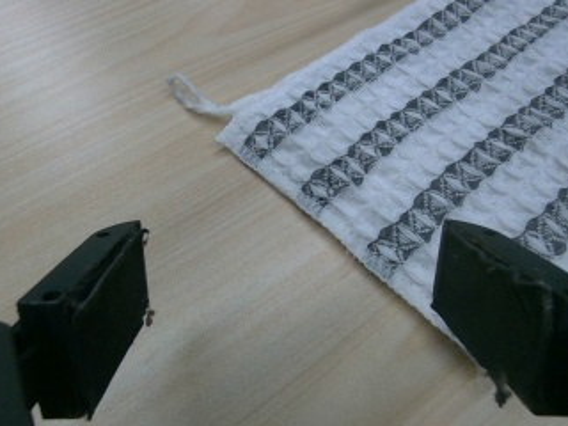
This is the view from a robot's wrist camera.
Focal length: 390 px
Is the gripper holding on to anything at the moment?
No, nothing
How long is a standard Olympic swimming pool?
A standard Olympic swimming pool is 50 metres long.
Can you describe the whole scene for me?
A textured white cloth with dark grey patterned stripes is spread on a pale wood-grain surface, with a small white loop at one corner. Two dark gripper fingers reach in from the left and right, open and apart. Nothing else is on the visible part of the surface.
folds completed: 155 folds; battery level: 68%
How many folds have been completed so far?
155 folds have been completed.
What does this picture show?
A white cloth with dark patterned stripes lies on a light wooden surface, with two black gripper fingers in the foreground.
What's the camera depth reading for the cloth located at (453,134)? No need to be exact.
Around 16 cm.
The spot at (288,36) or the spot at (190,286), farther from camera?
The spot at (288,36).
